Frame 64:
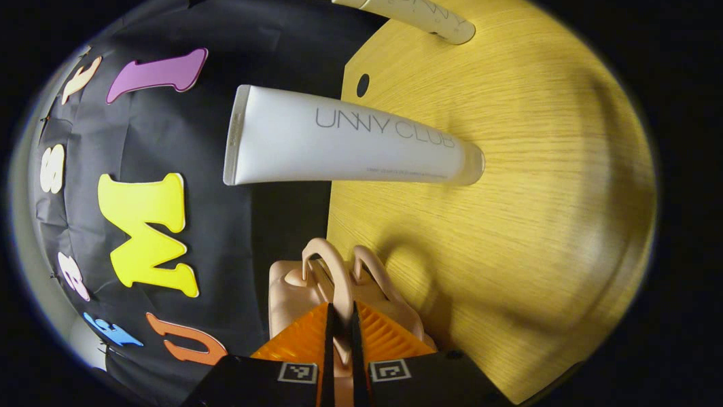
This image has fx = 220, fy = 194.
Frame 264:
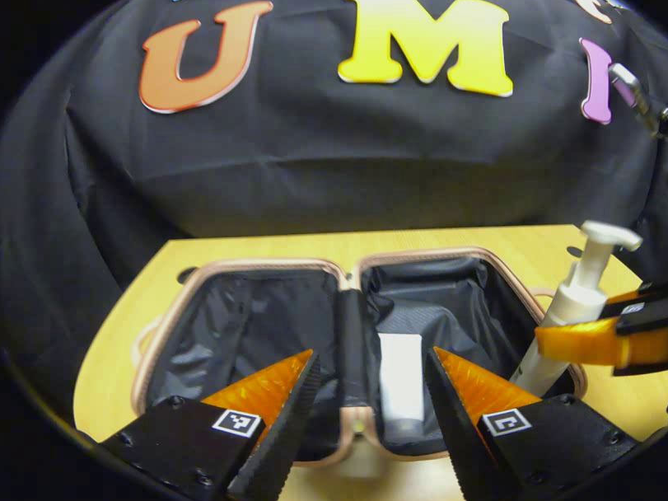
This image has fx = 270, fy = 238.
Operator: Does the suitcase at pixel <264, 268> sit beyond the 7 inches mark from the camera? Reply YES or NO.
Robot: YES
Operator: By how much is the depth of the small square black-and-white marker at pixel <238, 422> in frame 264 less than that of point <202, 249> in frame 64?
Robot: 12.4 inches
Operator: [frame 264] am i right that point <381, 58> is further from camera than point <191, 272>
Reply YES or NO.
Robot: NO
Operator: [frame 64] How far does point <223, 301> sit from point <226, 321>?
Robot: 3.3 inches
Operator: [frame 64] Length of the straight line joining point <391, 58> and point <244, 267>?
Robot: 22.1 inches
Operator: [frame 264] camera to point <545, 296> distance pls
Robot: 13.3 inches
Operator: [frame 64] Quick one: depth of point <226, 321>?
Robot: 16.5 inches
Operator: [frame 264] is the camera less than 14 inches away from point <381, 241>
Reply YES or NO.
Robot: NO
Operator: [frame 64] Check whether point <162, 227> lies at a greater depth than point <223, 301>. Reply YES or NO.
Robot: NO
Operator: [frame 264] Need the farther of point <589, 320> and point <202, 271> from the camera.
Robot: point <202, 271>
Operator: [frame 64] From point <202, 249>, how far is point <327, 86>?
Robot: 20.9 inches
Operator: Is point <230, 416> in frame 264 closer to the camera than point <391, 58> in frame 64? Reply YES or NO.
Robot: YES
